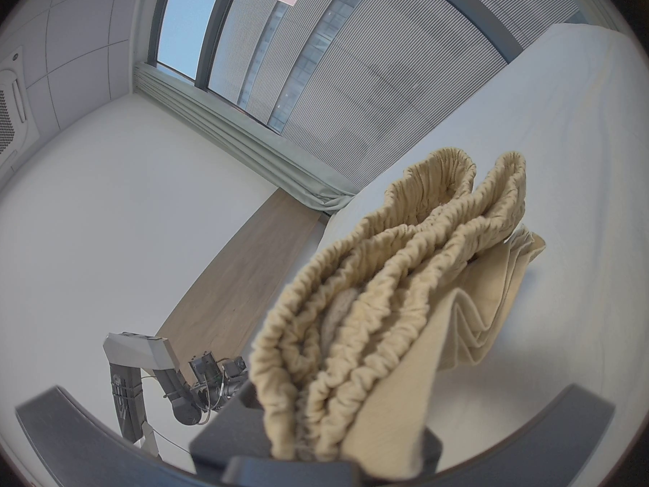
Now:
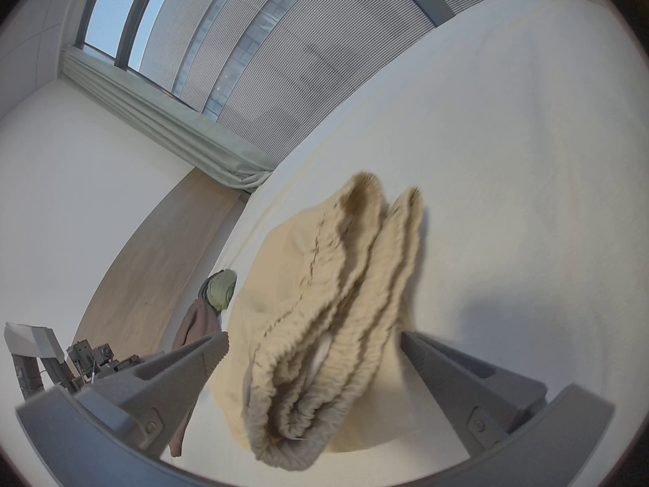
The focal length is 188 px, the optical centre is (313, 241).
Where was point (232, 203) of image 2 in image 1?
[313, 224]
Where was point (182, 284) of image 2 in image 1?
[269, 296]
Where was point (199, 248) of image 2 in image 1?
[284, 264]
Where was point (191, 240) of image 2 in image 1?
[277, 256]
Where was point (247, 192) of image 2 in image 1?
[327, 214]
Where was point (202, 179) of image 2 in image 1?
[286, 199]
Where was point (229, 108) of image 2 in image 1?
[312, 134]
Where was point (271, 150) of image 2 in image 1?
[350, 175]
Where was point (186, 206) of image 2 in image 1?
[273, 224]
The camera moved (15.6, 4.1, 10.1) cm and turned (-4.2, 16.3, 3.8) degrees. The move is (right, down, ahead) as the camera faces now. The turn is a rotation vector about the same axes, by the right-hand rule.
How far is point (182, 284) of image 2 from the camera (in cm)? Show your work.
Same point in image 1: (269, 296)
Lens distortion: too large to triangulate
Depth by eye ≈ 82.2 cm
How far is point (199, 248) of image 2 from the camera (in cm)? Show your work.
Same point in image 1: (284, 264)
Lens distortion: too large to triangulate
Depth by eye ≈ 94.9 cm
